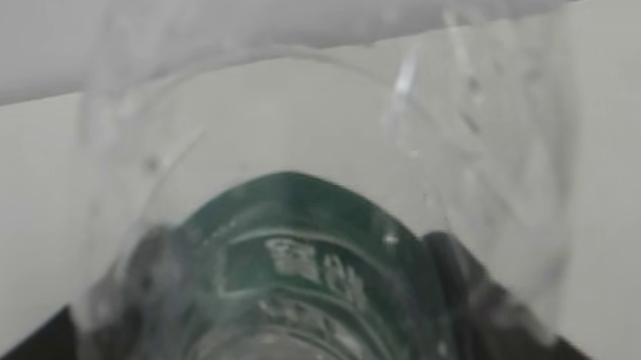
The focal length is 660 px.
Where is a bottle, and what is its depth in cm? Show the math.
Pixel: (325, 130)
Edges: (82, 107), (567, 107)
Apparent size = 567 − 82 = 485 px
Real size ≈ 21.1 cm
Distance from the camera = focal length × real size / apparent size = 660 × 21.1 / 485 = 28.7 cm
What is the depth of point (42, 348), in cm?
7.9
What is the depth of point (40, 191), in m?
0.225
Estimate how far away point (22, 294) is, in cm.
18.9
